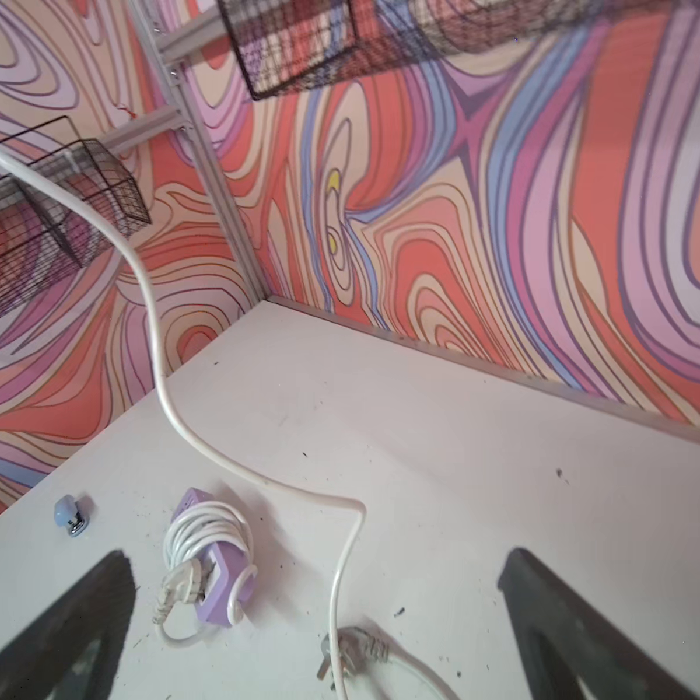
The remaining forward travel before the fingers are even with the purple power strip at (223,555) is 19.1cm.
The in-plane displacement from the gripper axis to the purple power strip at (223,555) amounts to 9.0cm left and 24.6cm down.
